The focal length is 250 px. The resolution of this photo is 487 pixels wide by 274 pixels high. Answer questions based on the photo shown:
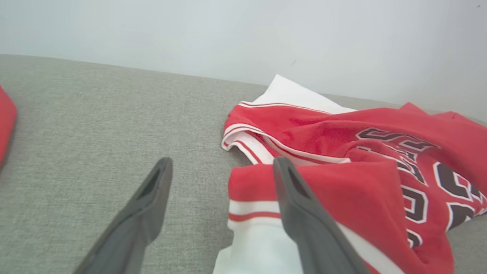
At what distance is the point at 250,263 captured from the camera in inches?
5.78

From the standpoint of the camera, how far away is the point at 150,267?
140 mm

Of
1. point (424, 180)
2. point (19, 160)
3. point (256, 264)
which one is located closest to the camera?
point (256, 264)

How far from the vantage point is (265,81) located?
598 mm

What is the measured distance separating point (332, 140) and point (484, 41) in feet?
2.216

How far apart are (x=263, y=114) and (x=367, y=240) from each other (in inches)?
6.58

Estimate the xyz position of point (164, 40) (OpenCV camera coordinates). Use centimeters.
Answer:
(-15.9, -19.6, 50.5)

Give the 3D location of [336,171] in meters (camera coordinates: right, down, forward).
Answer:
(0.051, 0.019, 0.140)

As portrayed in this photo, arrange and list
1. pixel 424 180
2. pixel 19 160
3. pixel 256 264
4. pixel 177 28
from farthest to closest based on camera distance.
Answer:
pixel 177 28 > pixel 424 180 > pixel 19 160 > pixel 256 264

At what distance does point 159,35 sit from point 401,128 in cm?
44.8

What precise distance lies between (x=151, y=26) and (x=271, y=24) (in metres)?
0.239

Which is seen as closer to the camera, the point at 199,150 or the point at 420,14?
the point at 199,150

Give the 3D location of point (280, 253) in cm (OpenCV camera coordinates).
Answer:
(2.3, 6.9, 14.4)

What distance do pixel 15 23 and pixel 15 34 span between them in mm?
21

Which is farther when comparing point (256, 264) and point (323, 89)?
point (323, 89)

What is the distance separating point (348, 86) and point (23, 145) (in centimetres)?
64.9

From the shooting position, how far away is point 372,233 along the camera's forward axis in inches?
5.32

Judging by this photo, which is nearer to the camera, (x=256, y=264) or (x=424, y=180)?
(x=256, y=264)

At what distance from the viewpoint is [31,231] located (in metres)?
0.136

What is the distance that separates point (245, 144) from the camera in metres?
0.227

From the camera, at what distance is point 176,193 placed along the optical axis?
18.6cm

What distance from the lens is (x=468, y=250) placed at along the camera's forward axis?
0.727 ft

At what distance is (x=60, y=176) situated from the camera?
0.171 metres
